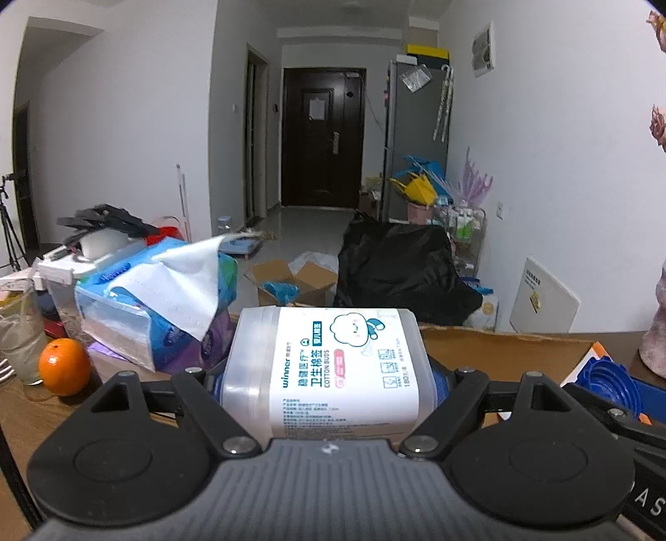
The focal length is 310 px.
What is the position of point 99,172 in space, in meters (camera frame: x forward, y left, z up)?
(2.240, 2.224, 1.010)

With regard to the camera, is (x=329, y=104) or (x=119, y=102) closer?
(x=119, y=102)

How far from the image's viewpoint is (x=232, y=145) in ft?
8.884

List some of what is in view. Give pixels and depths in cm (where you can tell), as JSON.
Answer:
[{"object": "worktop", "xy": [25, 420]}, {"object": "cardboard box", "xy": [500, 346], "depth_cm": 26.4}, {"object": "cotton bud tub", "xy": [329, 366], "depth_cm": 10.9}]

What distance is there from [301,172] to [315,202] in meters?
0.508

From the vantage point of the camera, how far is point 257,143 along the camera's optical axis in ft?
11.385

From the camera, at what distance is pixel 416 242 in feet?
4.291

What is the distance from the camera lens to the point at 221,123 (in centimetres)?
236.5

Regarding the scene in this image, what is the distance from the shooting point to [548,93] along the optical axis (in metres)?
0.900

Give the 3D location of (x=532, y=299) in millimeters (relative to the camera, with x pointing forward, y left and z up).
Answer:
(1113, -843, -90)

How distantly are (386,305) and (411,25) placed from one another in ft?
10.493

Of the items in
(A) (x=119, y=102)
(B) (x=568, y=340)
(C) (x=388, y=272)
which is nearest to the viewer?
(B) (x=568, y=340)

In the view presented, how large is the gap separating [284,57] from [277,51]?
0.584 feet

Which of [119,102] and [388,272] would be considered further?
[119,102]

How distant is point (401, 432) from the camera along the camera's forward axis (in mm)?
101

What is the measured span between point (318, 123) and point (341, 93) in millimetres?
561

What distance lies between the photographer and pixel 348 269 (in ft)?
4.080

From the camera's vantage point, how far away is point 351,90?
12.491ft
